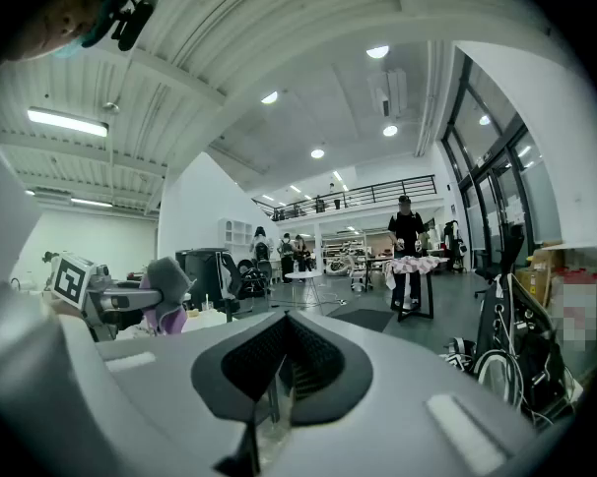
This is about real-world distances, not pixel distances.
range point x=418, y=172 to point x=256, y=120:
6.56 m
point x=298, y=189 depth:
9.04 m
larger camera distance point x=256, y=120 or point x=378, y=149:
Point x=378, y=149
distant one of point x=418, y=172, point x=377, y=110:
Point x=418, y=172
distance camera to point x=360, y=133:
5.13 m
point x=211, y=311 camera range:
1.04 m
